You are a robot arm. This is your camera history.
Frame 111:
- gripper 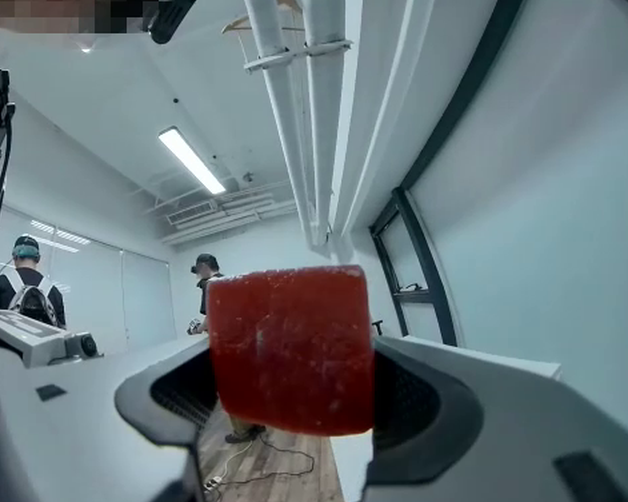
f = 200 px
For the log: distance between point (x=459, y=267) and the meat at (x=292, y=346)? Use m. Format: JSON {"estimate_m": 1.47}
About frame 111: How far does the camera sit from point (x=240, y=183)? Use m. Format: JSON {"estimate_m": 3.14}
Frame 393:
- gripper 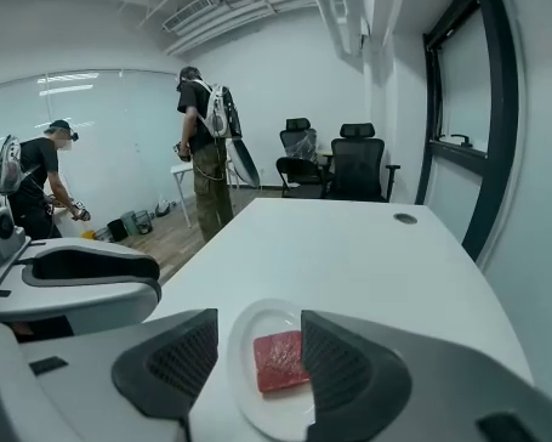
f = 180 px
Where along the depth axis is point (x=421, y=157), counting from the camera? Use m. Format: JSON {"estimate_m": 1.31}
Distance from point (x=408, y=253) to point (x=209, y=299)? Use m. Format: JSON {"estimate_m": 0.39}
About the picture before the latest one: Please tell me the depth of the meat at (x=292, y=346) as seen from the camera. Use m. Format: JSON {"estimate_m": 0.08}
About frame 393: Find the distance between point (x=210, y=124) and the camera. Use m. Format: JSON {"estimate_m": 1.15}
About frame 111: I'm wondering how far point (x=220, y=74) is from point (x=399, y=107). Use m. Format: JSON {"estimate_m": 1.84}
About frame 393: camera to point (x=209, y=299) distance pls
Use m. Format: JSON {"estimate_m": 0.28}
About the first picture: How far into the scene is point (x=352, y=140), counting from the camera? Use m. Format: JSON {"estimate_m": 1.22}
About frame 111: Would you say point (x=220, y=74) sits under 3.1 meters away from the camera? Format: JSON {"estimate": true}
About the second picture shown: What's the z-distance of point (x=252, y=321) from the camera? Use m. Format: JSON {"estimate_m": 0.23}
